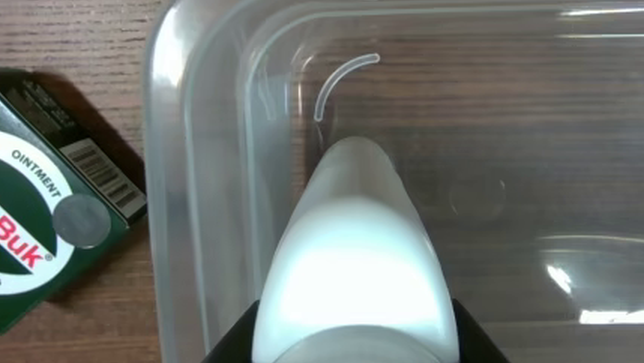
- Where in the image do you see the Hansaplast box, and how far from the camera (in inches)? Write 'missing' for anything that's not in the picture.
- missing
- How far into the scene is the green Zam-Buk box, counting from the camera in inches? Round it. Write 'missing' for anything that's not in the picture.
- 6 inches
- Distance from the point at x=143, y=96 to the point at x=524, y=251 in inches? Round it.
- 6 inches
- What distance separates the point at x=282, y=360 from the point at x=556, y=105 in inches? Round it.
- 5 inches
